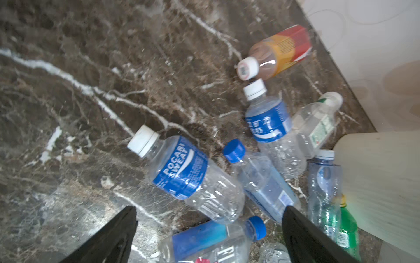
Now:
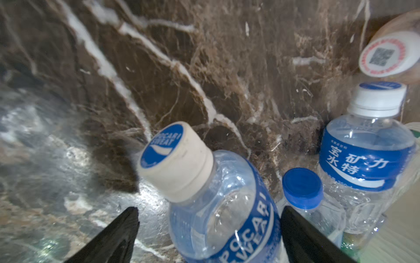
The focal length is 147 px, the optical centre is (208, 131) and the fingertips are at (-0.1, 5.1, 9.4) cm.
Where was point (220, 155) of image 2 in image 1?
[169, 137]
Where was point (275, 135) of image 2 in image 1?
[211, 127]
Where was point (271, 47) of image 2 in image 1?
[186, 85]
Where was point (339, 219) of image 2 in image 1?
[267, 165]
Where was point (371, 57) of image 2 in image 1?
[241, 72]
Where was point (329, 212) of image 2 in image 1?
[257, 162]
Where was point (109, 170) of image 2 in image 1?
[120, 161]
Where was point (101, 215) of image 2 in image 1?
[118, 189]
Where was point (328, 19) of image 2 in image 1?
[213, 64]
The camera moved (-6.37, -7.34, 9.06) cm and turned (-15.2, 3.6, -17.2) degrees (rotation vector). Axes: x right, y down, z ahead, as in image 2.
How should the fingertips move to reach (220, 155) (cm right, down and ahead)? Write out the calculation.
Match in image 1: (169, 137)
Lens distortion: small
With the camera's turn undone = (169, 137) rotated by (15.2, -3.6, 17.2) degrees = (163, 84)
Shift in y = 84 - 155 = -71 px
Pixels from centre = 84 - 131 = -47 px
Depth = (focal length * move down - pixels from centre * move ahead) / shift = (147 * (-7.34) - (-47) * 9.06) / (-71) = (-1078.98 - (-425.82)) / (-71) = -653.16 / (-71) = 9.2 cm
Right of the camera = (x - centre x) * depth / focal length = (220 - 208) * 9.2 / 147 = 0.8 cm
Down from the camera = (y - centre y) * depth / focal length = (155 - 131) * 9.2 / 147 = 1.5 cm
From the fingertips = (right, down, depth) - fingertips = (0.8, 1.5, 9.2) - (-0.1, 5.1, 9.4) = (0.9, -3.6, -0.2) cm
Between the fingers? no
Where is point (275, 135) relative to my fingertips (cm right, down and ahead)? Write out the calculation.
Match in image 1: (211, 127)
Lens distortion: small
With the camera's turn undone = (211, 127) rotated by (15.2, -3.6, 17.2) degrees = (209, 87)
Shift in x = 209 - 275 = -66 px
Pixels from centre = 209 - 208 = 1 px
Depth = (focal length * move right - pixels from centre * move ahead) / shift = (147 * (-6.37) - 1 * 9.06) / (-66) = (-936.39 - 9.06) / (-66) = -945.45 / (-66) = 14.3 cm
Right of the camera = (x - centre x) * depth / focal length = (275 - 208) * 14.3 / 147 = 6.5 cm
Down from the camera = (y - centre y) * depth / focal length = (135 - 131) * 14.3 / 147 = 0.4 cm
From the fingertips = (right, down, depth) - fingertips = (6.5, 0.4, 14.3) - (-0.1, 5.1, 9.4) = (6.6, -4.7, 4.9) cm
Between the fingers? no
